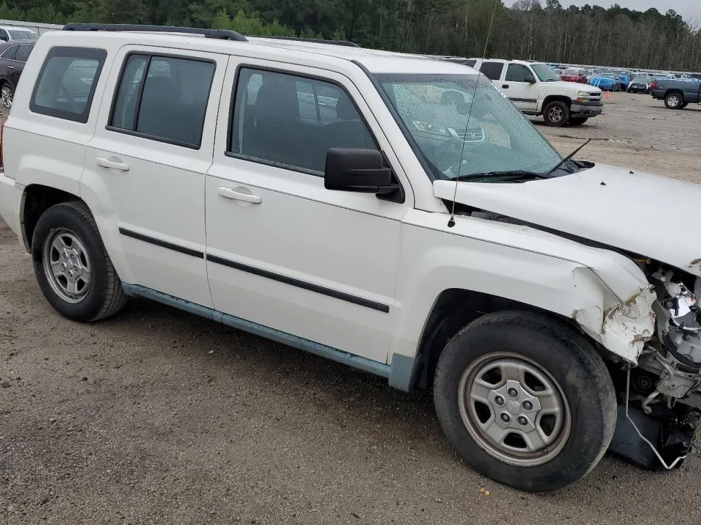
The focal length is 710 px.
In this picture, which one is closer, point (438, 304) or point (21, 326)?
point (438, 304)

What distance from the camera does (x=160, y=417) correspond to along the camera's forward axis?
384 cm

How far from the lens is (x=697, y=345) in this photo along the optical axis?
9.81 feet

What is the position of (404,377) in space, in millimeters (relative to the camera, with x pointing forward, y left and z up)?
(3447, -264, -557)

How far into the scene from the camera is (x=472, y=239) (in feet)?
10.2

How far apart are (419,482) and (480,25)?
3.51 meters

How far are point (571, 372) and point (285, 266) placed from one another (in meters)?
1.54

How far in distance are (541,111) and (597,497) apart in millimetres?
18357

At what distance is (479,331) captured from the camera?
318 cm

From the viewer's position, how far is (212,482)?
3282 millimetres

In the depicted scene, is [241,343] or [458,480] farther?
[241,343]

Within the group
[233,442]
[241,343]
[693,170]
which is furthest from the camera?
[693,170]

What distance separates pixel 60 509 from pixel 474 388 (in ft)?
6.11

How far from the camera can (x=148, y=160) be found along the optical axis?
13.7 ft

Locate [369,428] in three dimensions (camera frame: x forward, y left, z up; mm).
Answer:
(3784, -103, -878)

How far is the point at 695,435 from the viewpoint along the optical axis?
3.78 meters

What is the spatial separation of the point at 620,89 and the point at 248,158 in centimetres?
5047

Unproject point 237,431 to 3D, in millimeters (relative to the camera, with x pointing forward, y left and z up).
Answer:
(3720, 579, -870)

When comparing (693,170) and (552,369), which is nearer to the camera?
(552,369)

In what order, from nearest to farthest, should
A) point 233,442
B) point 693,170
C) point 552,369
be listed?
point 552,369
point 233,442
point 693,170

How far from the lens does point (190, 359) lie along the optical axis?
4549mm

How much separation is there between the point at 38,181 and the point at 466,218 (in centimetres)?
304

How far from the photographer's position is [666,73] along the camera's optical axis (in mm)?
59253
